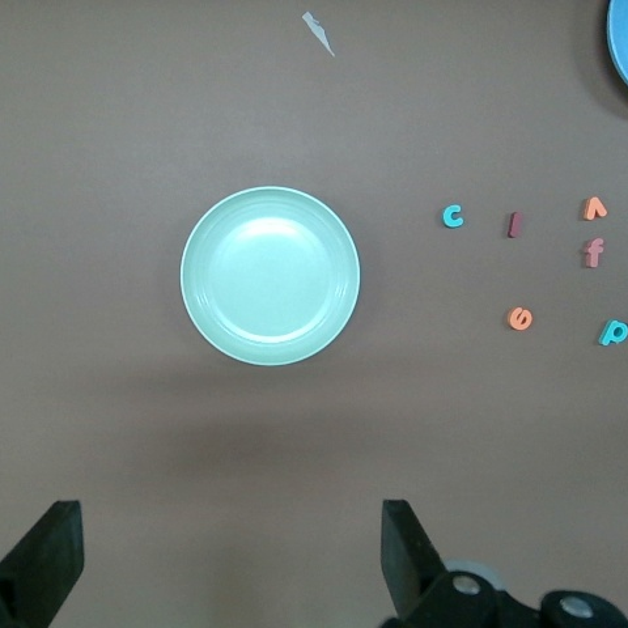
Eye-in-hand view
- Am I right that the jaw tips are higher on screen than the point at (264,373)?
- no
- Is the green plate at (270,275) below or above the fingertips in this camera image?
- above
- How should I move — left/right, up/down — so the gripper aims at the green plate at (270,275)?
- 1.5 centimetres right, then 7.6 centimetres up
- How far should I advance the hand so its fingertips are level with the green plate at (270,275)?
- 42.1 centimetres
